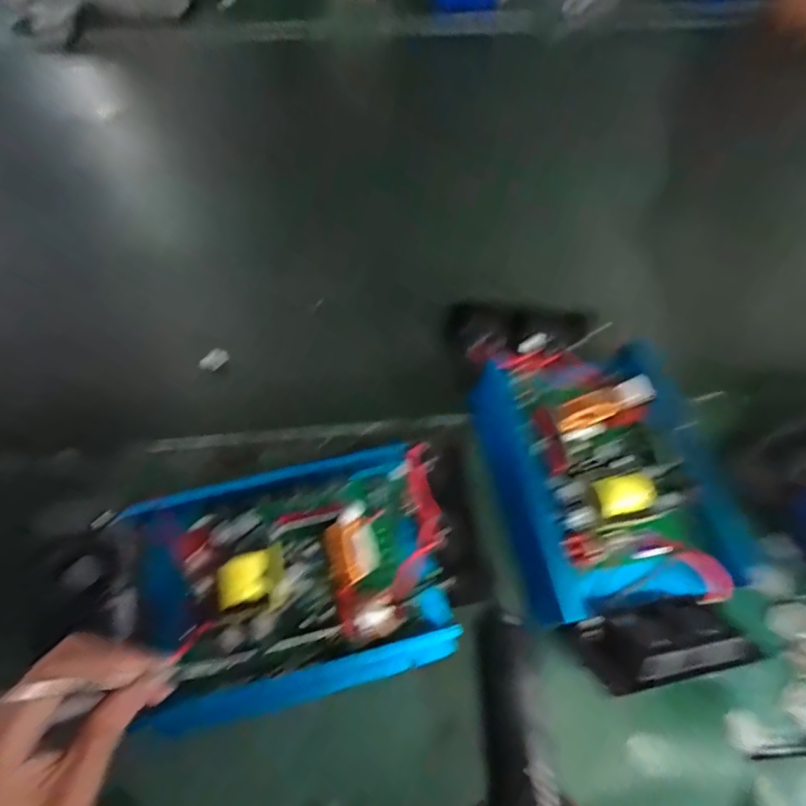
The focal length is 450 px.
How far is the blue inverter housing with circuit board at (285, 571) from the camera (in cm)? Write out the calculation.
Endpoints: (114, 611), (448, 533)
Physical size ≈ 25.2 cm
Apparent size = √((448 - 114)² + (611 - 533)²) = 343 px
Depth = focal length · physical size / apparent size = 450 · 25.2 / 343 = 33.1 cm
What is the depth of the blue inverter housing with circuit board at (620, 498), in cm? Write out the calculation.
Endpoints: (558, 308), (676, 682)
Physical size ≈ 33.5 cm
Apparent size = √((676 - 558)² + (682 - 308)²) = 392 px
Depth = focal length · physical size / apparent size = 450 · 33.5 / 392 = 38.5 cm
